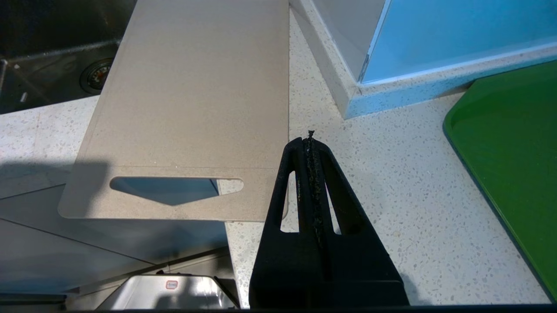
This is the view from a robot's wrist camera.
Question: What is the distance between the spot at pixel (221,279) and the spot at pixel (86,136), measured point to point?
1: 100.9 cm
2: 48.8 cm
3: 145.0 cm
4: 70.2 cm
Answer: 4

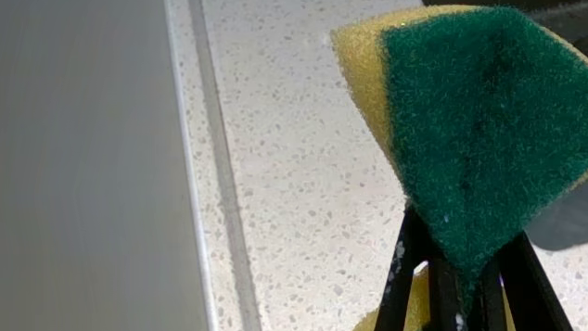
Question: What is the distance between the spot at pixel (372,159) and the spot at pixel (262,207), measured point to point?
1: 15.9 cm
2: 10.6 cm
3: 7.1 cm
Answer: 3

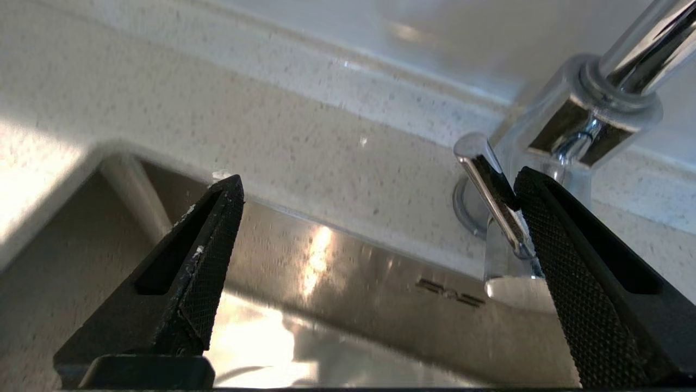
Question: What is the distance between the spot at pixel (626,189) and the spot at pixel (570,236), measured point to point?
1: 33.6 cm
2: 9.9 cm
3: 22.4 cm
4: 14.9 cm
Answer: 3

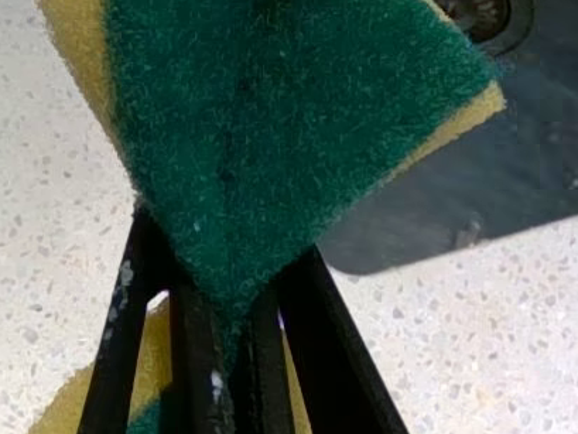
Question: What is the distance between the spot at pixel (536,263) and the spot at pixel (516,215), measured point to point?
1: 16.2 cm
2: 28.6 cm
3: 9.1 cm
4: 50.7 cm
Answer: 2

